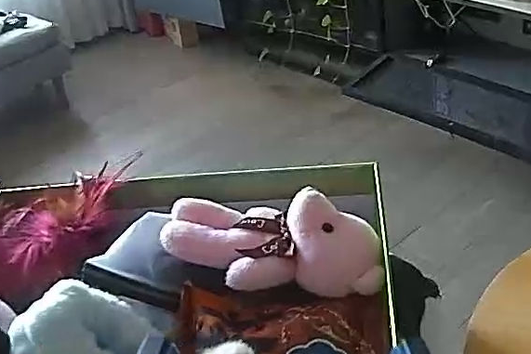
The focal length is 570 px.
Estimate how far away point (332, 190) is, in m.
0.368
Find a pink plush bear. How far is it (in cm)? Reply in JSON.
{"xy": [318, 246], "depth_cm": 28.9}
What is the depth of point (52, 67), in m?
1.861
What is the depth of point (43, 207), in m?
0.357
